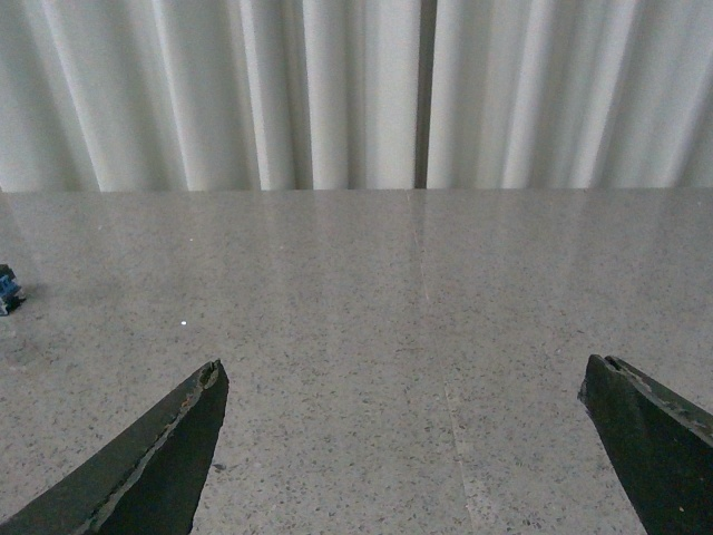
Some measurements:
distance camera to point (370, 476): 26.1cm
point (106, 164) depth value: 69.5cm
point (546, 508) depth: 24.3cm
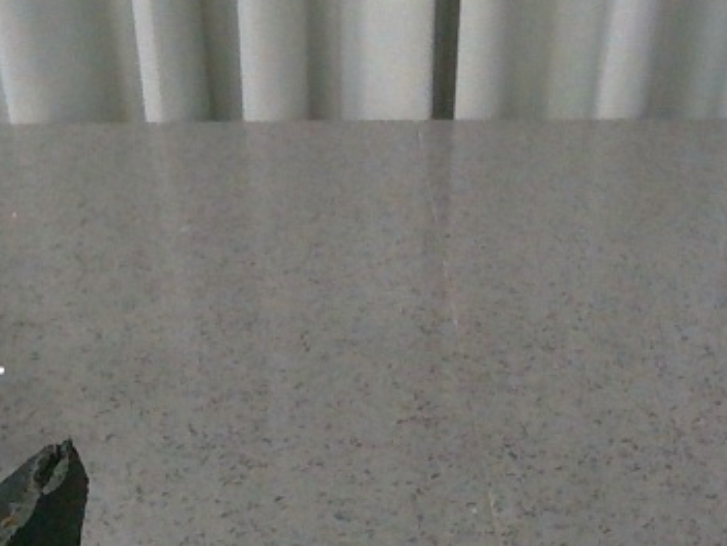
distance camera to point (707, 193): 57.2cm
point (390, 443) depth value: 34.6cm
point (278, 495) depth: 31.9cm
